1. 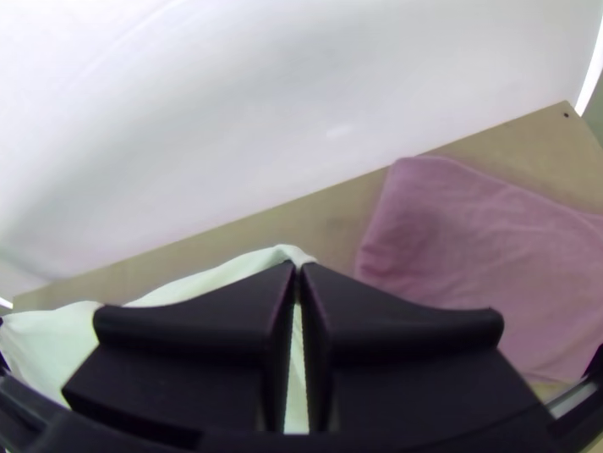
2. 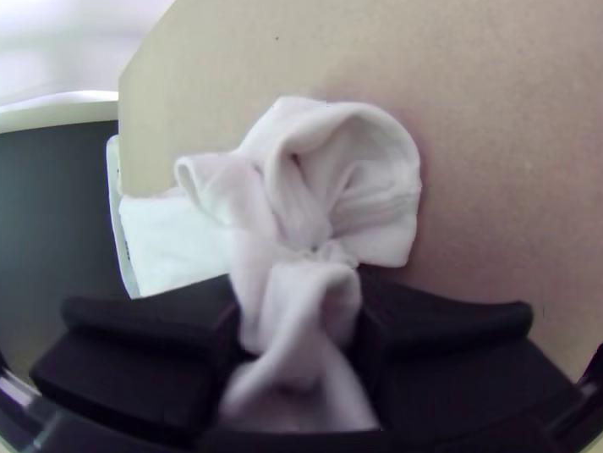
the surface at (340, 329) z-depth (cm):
6
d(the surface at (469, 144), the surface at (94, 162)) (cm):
163
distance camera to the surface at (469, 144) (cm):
8
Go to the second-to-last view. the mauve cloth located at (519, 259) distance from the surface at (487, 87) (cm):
22
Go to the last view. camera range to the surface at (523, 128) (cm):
6
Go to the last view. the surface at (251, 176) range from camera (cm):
9
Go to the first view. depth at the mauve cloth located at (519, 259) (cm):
16
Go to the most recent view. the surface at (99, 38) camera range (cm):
35
